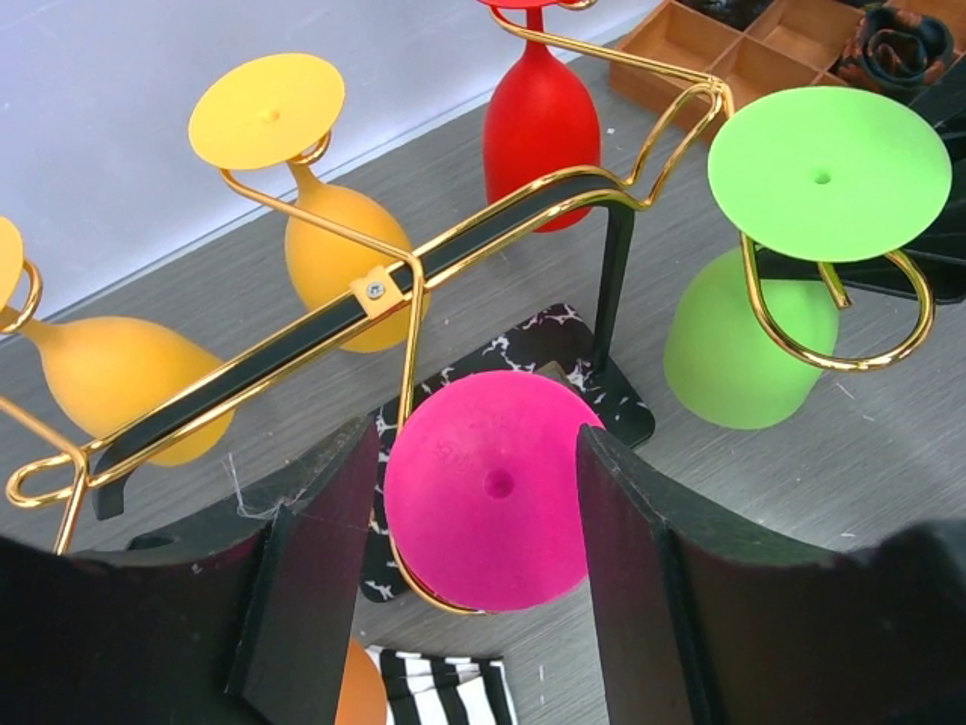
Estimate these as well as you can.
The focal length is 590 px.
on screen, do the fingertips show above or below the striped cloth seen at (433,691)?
The fingertips appear above the striped cloth seen at (433,691) in the frame.
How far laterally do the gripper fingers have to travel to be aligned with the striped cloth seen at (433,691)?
0.033 m to the left, roughly.
